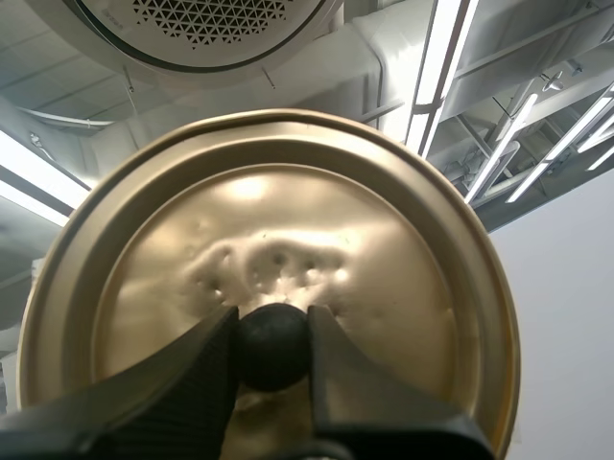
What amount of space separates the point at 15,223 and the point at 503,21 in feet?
8.769

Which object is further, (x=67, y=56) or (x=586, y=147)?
(x=586, y=147)

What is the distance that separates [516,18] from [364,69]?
0.776 metres

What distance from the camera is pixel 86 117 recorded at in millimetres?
2025

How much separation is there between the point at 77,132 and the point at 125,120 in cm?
30.9

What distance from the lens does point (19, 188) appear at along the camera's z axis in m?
1.066

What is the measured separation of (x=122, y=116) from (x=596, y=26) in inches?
103.26

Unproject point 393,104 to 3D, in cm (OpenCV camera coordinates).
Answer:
(42.4, -65.8, 197.2)

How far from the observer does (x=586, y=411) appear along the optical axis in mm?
416

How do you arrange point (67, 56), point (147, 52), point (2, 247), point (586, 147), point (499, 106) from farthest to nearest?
1. point (586, 147)
2. point (499, 106)
3. point (2, 247)
4. point (67, 56)
5. point (147, 52)

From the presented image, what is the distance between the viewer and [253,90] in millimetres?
1773

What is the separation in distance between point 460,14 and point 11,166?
1.485 meters

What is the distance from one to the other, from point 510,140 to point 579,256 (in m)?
2.777

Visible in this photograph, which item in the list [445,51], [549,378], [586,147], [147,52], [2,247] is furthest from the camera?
[586,147]

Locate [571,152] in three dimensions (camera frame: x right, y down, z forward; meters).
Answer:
(2.486, -0.737, 3.565)

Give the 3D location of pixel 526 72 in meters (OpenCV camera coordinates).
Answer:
(1.228, -0.908, 2.135)

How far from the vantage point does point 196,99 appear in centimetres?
183.3

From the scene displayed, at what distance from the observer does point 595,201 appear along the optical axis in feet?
1.596

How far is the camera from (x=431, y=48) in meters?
1.449

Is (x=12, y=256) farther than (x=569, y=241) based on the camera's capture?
Yes

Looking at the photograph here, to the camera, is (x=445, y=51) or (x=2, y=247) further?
(x=2, y=247)

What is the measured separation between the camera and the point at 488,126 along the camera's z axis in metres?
3.134

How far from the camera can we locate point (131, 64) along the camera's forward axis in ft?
3.450
